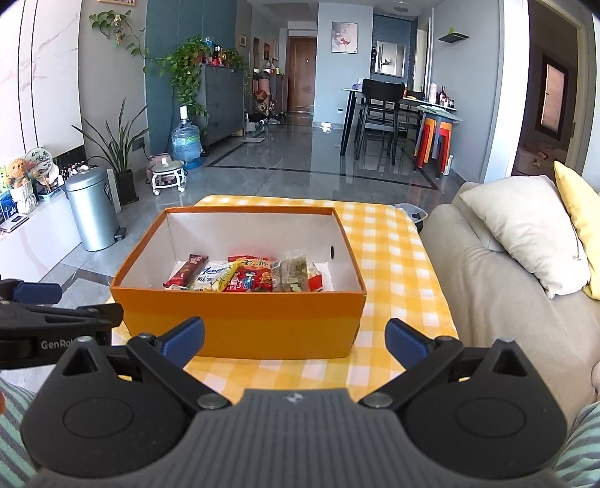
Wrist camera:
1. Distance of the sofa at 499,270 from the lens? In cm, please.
Roughly 54.0 cm from the viewpoint.
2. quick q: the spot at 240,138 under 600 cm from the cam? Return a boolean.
True
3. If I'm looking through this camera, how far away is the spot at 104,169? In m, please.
Looks like 1.144 m.
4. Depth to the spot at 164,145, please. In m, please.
2.316 m.
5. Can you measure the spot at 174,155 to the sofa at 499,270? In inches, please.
That's roughly 97.7 in.
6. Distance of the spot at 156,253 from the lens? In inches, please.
The depth is 16.2 in.
